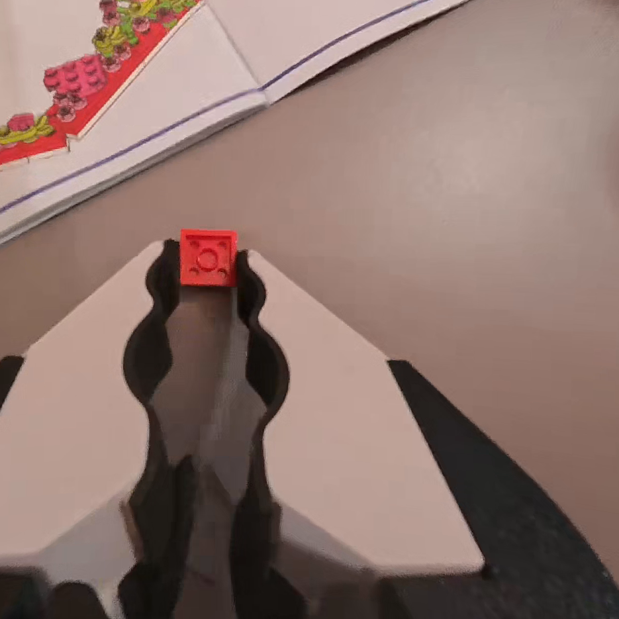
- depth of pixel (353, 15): 0.179 m.
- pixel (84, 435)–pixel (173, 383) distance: 0.072 m.
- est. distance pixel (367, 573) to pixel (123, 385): 0.046 m.
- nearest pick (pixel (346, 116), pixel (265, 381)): Pixel (265, 381).
